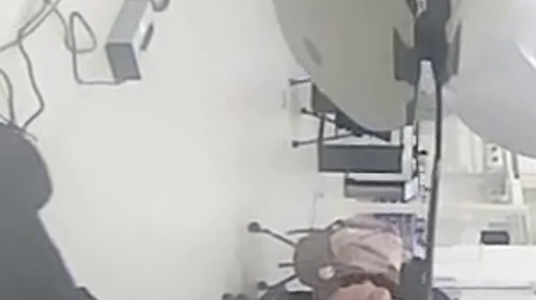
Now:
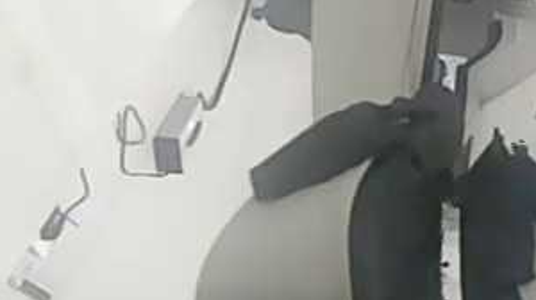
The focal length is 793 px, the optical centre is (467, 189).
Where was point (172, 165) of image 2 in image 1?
[129, 71]
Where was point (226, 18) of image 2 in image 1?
out of view
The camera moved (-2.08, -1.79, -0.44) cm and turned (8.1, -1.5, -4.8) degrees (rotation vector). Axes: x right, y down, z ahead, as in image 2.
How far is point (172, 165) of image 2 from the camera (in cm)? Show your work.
In image 1: (129, 71)
Lens distortion: small
With the camera's turn undone = (129, 71) rotated by (-8.1, 1.5, 4.8) degrees = (164, 158)
Shift in x = 164 − 172 = -8 px, too small to triangulate
Estimated depth ≈ 234.0 cm
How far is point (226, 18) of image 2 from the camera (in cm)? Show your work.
In image 1: out of view, so can't triangulate
Estimated depth ≈ 284.3 cm
